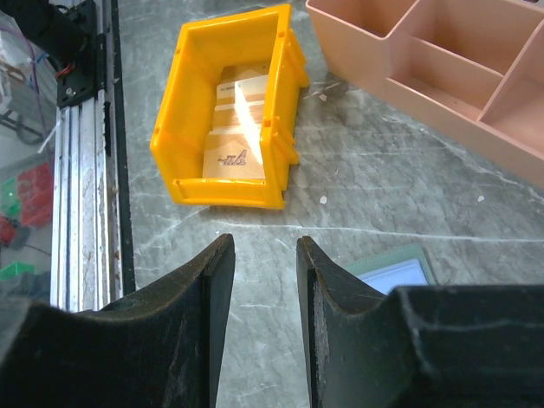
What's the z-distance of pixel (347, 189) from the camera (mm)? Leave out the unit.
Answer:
316
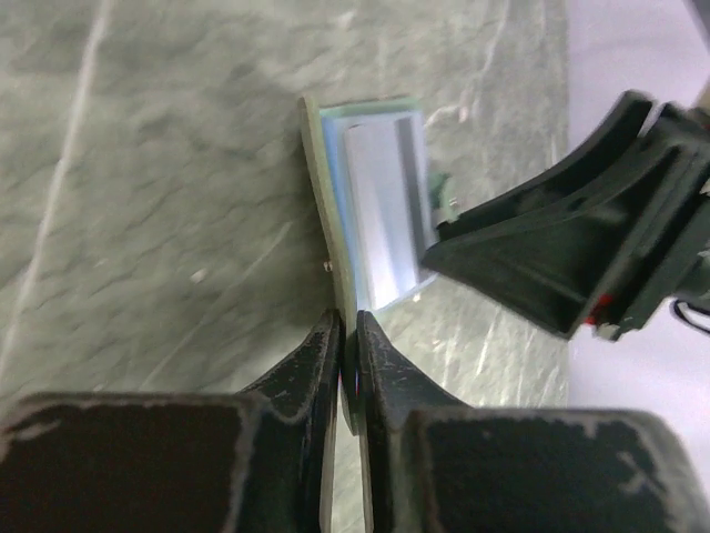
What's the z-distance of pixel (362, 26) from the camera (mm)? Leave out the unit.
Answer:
209
